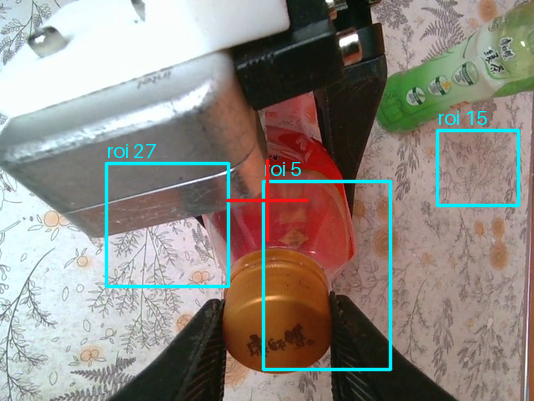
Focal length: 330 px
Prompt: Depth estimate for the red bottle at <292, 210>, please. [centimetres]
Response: 11.0 cm.

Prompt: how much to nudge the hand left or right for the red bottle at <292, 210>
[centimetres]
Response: 0.6 cm to the right.

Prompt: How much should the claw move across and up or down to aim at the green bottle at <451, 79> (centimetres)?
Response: 16.1 cm to the right, then 4.1 cm up.

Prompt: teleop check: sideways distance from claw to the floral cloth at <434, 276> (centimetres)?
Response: 20.9 cm to the right.

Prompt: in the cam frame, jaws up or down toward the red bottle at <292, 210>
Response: Up.

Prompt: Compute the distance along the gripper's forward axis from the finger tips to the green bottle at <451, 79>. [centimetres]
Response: 23.7 cm.

